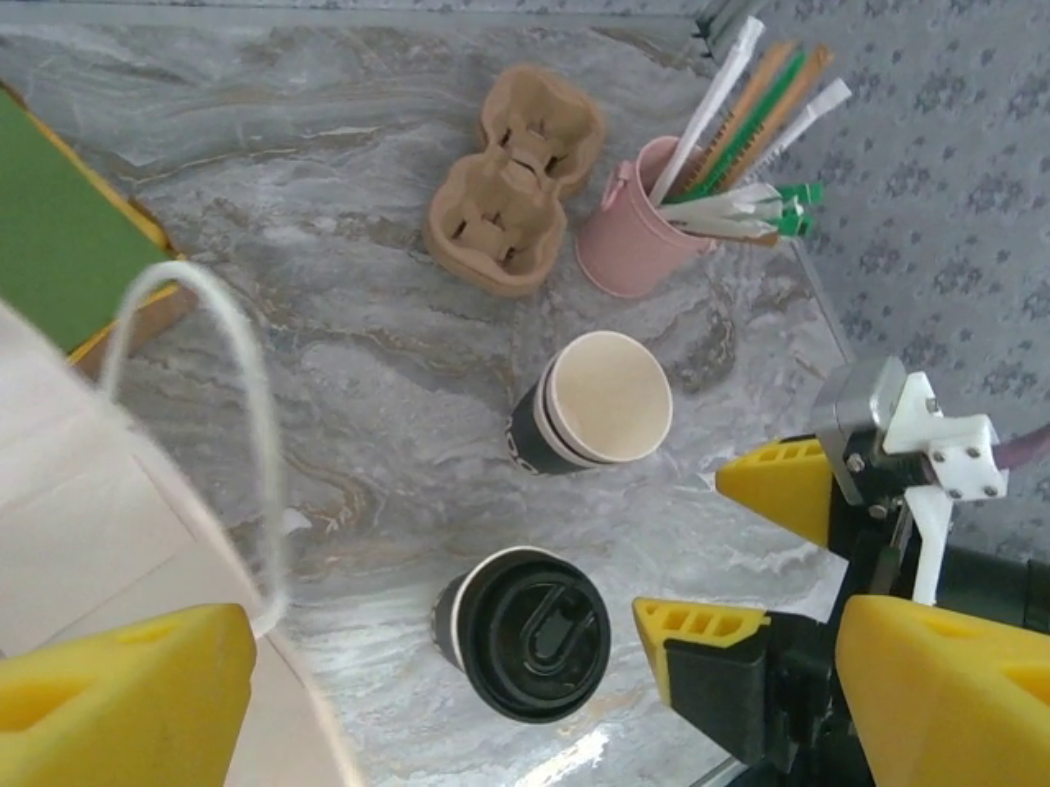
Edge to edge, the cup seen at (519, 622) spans 0.083 m.
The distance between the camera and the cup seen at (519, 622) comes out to 0.349 m.
